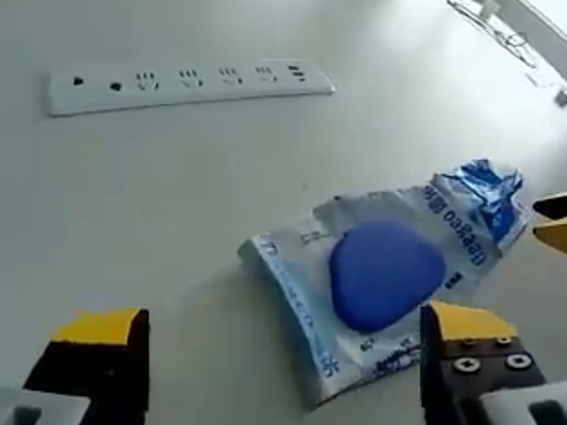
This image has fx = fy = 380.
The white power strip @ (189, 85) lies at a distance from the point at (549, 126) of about 81 cm.
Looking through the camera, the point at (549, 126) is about 71 cm away.
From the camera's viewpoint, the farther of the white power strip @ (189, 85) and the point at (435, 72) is the point at (435, 72).
